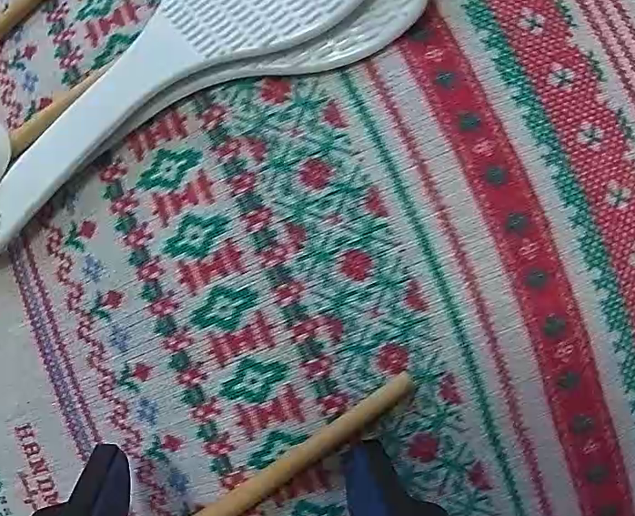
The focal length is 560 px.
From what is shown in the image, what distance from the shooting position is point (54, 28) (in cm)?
12.6

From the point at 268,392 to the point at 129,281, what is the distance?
0.040m

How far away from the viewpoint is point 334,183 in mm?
116

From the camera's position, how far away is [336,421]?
11.1 centimetres

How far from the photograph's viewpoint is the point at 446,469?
0.110m

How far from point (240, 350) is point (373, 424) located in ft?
0.105

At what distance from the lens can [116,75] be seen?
4.66 inches

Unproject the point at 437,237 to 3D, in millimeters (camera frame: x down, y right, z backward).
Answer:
(-4, 24, -113)

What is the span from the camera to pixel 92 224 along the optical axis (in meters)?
0.122

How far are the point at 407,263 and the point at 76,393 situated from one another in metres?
0.081

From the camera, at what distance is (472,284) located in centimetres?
11.1

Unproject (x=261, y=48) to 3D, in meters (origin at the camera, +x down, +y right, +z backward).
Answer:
(-0.045, -0.011, -0.114)

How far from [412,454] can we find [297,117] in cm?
7.4

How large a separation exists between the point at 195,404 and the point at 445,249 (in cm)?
6.2

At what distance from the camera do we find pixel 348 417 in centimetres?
11.1

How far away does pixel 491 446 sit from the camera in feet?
0.358

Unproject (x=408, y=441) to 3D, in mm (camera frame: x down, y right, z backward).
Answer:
(38, 19, -111)

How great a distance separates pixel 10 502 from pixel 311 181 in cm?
11.2
